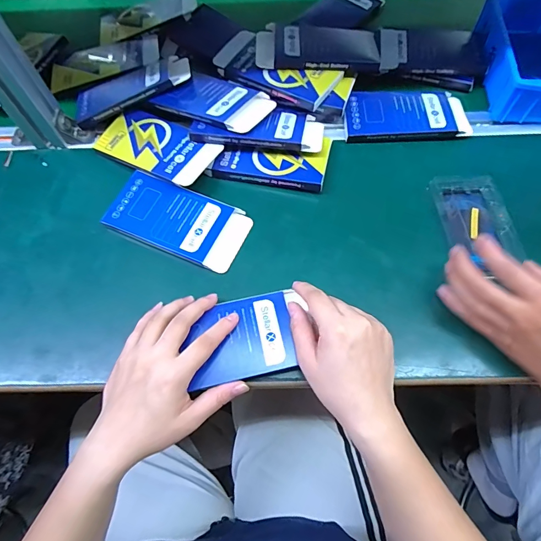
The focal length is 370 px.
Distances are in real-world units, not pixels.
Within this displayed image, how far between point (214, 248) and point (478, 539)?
1.144 ft

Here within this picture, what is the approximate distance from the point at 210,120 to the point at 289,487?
1.508 ft

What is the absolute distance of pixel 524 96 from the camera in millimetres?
436

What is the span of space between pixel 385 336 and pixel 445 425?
27.40 inches

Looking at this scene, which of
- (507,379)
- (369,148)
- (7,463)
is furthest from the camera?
(7,463)

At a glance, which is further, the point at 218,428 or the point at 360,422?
the point at 218,428

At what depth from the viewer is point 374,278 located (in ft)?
1.318

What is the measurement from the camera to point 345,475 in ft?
1.450

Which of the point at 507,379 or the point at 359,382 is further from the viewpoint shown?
the point at 507,379

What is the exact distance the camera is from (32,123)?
1.460 ft

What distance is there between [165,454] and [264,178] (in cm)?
42.4

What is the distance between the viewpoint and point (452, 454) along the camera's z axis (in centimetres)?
85.4

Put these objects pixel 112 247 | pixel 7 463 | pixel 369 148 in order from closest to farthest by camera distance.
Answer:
pixel 112 247 → pixel 369 148 → pixel 7 463

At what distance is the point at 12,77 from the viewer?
0.391m

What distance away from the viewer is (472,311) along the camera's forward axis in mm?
342

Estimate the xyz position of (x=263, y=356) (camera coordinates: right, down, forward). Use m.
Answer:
(-0.007, 0.082, 0.352)

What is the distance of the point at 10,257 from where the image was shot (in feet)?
1.350

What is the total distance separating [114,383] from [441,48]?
22.81 inches

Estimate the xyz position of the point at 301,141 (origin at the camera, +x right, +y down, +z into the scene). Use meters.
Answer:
(0.036, -0.148, 0.427)

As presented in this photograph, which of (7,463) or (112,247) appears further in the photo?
(7,463)

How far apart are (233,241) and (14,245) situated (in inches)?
9.72

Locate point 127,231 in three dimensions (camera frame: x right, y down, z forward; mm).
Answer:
(-159, -43, 414)

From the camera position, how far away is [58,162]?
0.474 meters
